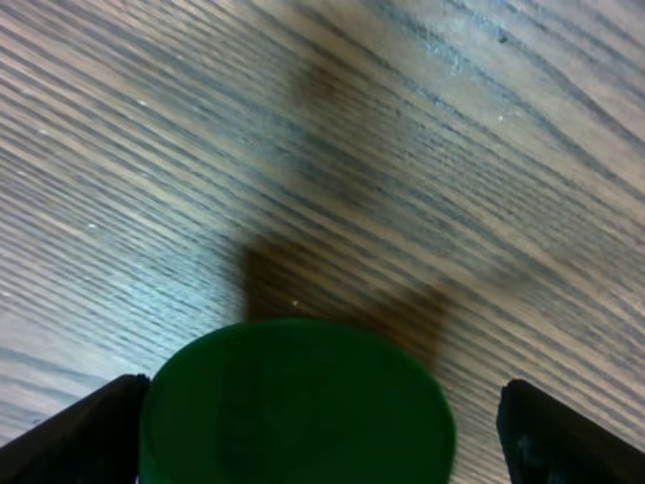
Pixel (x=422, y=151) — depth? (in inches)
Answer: 4.3 inches
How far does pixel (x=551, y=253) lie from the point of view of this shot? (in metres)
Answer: 0.116 metres
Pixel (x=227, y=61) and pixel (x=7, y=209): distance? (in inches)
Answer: 2.9 inches
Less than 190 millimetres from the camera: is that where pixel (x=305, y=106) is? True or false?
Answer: true
